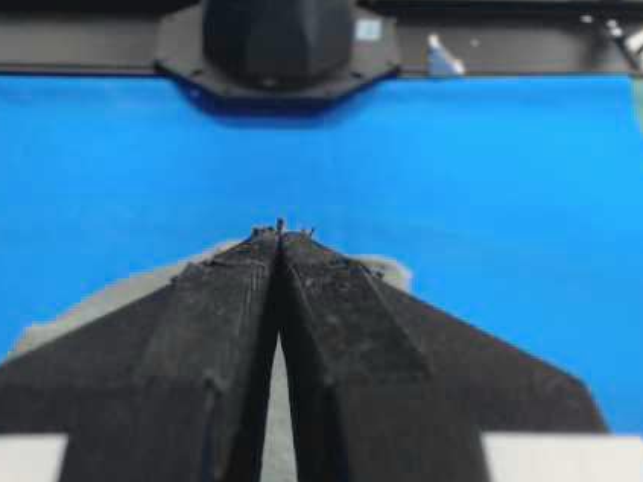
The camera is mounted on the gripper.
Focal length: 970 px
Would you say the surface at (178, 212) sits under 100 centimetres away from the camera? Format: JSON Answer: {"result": true}
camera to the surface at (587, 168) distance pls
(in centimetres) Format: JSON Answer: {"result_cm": 70.9}
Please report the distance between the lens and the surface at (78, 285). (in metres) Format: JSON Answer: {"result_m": 0.566}
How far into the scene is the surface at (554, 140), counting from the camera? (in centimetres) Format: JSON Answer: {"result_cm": 73.4}
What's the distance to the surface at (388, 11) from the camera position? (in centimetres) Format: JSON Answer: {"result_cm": 88.8}
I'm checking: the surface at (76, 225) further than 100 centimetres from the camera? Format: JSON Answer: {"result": false}
